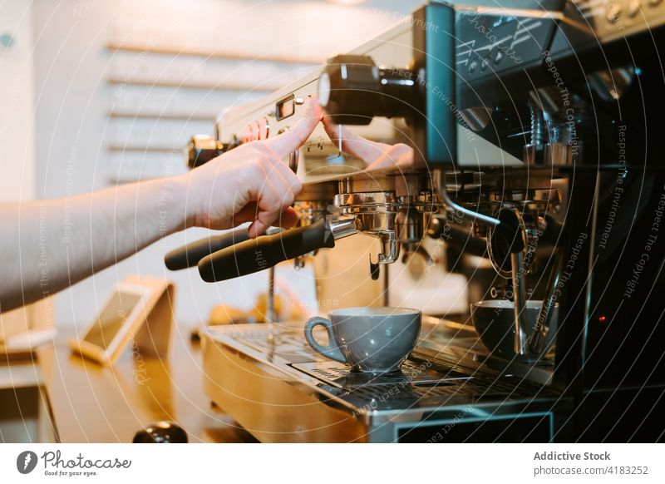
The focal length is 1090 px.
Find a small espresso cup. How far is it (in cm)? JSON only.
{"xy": [368, 337], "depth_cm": 94.2}
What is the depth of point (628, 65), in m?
0.878
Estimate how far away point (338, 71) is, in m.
0.890
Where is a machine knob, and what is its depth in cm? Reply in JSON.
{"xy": [364, 90], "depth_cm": 89.3}
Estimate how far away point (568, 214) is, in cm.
89.1
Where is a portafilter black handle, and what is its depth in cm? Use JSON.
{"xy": [268, 250], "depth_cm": 93.8}
